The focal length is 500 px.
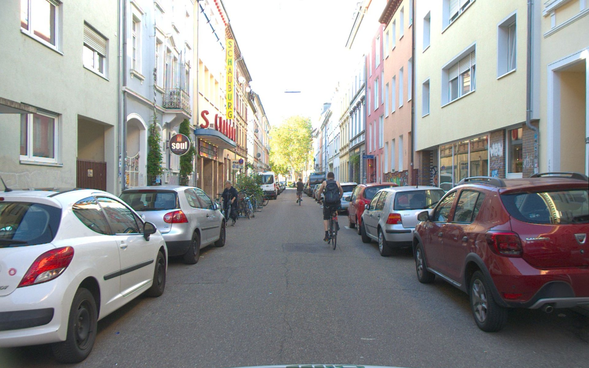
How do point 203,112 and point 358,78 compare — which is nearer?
point 203,112

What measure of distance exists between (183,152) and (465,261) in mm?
19203

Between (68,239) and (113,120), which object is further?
(113,120)

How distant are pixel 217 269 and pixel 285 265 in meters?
1.25

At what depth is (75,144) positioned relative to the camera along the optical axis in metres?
13.6

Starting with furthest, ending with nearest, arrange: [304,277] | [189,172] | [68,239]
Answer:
[189,172] > [304,277] > [68,239]

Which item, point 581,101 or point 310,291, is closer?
point 310,291

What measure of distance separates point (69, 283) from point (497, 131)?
13048 millimetres

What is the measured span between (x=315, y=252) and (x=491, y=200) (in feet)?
20.2

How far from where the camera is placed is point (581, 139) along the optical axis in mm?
11295

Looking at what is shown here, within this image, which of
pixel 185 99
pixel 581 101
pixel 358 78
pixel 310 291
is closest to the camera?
pixel 310 291

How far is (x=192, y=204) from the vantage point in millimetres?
9889

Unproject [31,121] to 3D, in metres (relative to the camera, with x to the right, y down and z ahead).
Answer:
(-6.23, -1.32, 11.51)

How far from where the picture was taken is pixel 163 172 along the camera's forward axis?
20.6 m

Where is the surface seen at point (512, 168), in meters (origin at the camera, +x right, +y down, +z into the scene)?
(6.00, -0.32, 13.91)

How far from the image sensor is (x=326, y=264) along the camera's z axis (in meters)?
9.44

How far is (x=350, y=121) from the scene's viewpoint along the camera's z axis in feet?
167

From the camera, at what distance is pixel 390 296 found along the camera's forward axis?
6.96 m

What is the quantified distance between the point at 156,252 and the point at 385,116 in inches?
1016

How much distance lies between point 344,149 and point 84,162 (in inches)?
1726

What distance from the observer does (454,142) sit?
59.3ft

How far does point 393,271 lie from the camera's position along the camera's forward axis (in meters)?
8.81

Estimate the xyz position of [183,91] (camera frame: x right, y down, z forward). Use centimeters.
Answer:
(-536, -395, 2304)
